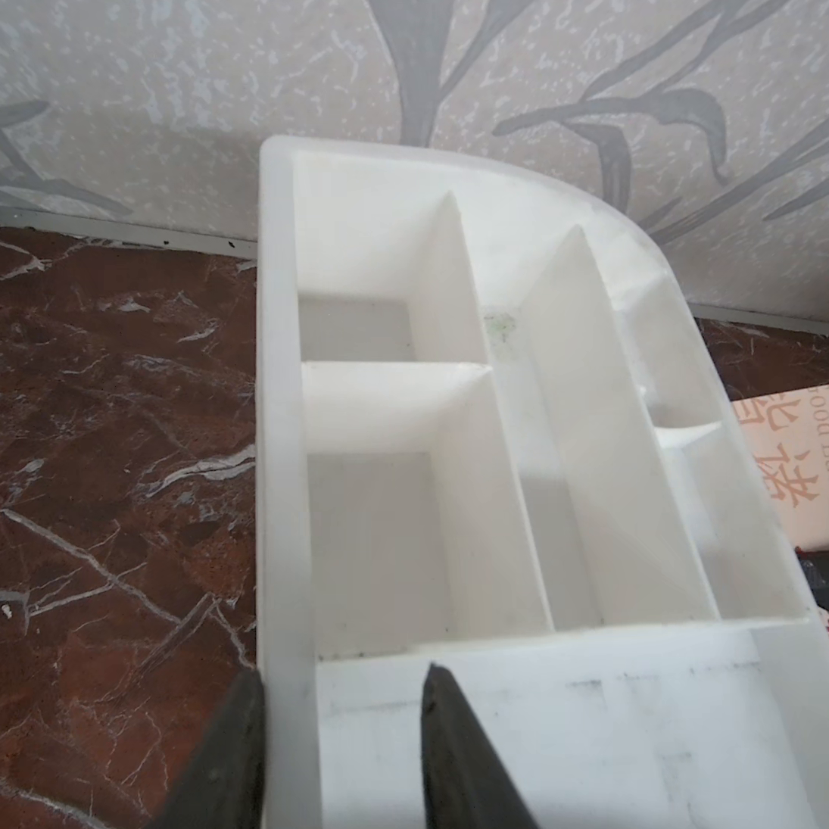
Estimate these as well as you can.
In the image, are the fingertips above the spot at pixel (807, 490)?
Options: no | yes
no
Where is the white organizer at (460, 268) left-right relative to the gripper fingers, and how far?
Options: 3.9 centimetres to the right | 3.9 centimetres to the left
3.9 centimetres to the right
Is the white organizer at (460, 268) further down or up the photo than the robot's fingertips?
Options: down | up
up
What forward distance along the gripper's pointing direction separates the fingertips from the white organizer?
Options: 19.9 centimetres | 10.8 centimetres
10.8 centimetres
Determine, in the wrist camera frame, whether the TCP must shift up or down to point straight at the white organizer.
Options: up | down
up
